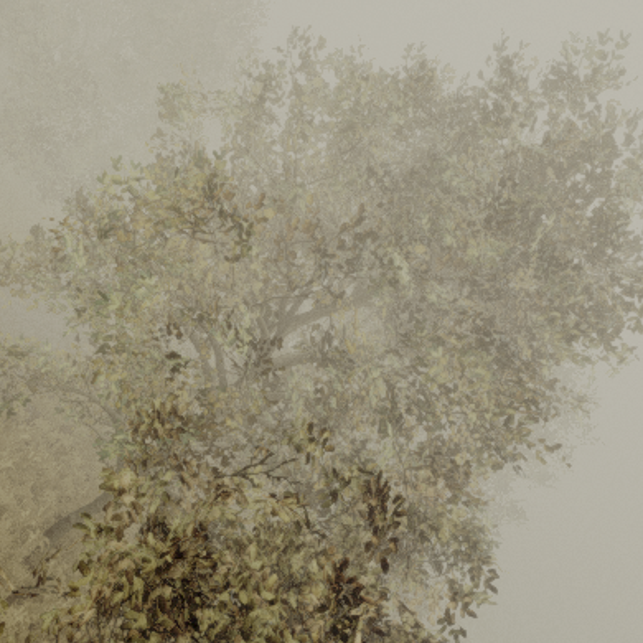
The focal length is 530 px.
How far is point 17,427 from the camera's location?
12.0 m

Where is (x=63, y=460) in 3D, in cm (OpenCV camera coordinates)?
(-600, 320, 1248)

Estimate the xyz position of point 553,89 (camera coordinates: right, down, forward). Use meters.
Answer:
(3.32, -3.34, 7.37)

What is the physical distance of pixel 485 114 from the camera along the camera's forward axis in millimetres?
6878

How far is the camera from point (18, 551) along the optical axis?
31.7 ft

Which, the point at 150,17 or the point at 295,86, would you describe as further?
the point at 150,17

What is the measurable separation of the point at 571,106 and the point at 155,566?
791 cm

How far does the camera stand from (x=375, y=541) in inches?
176

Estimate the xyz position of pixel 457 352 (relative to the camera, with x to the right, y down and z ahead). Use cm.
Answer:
(182, 39, 709)

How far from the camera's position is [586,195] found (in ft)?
24.0

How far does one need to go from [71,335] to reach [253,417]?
13697mm

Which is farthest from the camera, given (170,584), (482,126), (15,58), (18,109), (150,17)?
(18,109)

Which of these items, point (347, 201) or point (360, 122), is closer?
point (360, 122)

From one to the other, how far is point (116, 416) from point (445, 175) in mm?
7761

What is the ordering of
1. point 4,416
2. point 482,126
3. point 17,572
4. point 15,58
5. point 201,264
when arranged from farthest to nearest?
point 15,58
point 4,416
point 17,572
point 201,264
point 482,126

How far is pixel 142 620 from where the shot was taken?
174 inches

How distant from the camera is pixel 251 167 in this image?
959cm

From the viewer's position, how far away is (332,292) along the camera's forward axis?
7211 millimetres

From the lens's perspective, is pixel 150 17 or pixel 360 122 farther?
pixel 150 17

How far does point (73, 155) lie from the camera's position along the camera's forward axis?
1980 centimetres

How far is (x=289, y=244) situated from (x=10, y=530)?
7280 millimetres

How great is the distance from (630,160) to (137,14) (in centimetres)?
1763

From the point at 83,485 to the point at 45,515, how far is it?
7.90 ft
